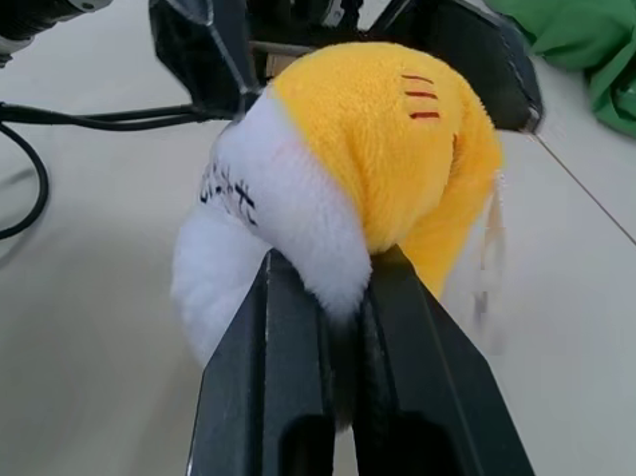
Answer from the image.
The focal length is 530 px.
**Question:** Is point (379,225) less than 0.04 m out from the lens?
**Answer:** no

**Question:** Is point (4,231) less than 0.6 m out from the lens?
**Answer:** yes

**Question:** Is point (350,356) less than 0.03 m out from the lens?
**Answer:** no

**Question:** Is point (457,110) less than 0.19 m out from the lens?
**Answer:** yes

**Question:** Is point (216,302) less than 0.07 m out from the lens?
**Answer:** no

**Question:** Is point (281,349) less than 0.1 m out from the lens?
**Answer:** yes

